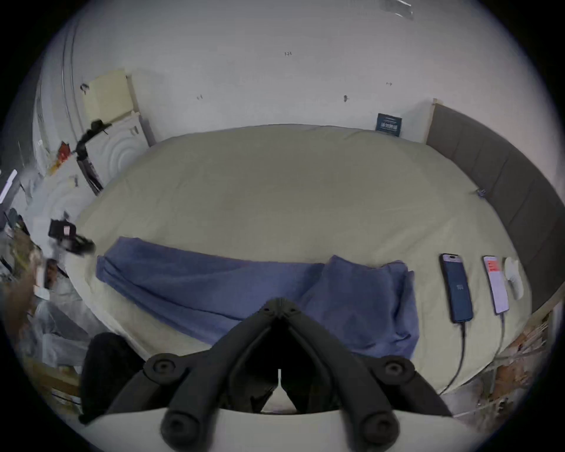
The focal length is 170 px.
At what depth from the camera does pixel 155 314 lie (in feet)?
0.673

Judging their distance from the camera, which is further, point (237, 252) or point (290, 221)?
point (290, 221)

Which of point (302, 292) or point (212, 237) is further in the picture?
point (212, 237)

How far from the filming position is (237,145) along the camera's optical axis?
2.224 feet

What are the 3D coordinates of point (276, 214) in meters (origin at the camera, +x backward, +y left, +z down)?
(-0.354, 0.014, -0.026)

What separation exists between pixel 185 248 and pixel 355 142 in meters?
0.762

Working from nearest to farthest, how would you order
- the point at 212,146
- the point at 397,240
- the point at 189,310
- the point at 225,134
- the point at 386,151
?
the point at 189,310
the point at 397,240
the point at 386,151
the point at 212,146
the point at 225,134

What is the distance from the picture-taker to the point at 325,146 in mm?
603

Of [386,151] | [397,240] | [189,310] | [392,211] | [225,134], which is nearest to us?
[189,310]

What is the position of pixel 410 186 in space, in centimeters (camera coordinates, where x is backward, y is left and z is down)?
(-39.8, -38.2, -12.0)

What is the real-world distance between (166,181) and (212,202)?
0.971ft

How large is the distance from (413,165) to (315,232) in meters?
0.537

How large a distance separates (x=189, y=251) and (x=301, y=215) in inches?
9.44

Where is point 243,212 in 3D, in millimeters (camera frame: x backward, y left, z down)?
(-363, 86, -30)

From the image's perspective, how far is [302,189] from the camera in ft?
1.339

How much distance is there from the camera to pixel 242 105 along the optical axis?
0.906 metres

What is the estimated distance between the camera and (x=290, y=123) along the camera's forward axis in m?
0.964

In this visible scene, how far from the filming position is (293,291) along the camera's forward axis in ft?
0.751

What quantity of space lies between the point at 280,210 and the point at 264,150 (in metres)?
0.360

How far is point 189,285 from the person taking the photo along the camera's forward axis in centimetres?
23.7

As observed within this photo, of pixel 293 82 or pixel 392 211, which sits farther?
pixel 293 82

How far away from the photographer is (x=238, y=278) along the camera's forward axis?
24.8 centimetres

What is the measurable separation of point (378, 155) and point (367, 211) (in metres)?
0.366
